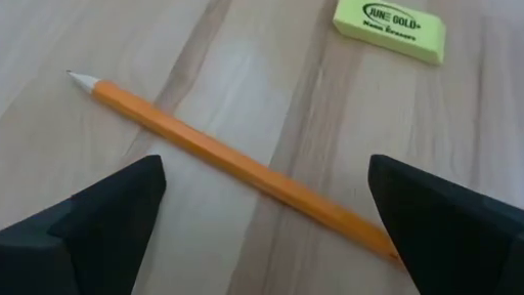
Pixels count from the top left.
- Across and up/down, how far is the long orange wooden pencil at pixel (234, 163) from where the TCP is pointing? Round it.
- Left by 0.01 meters; up by 0.00 meters.
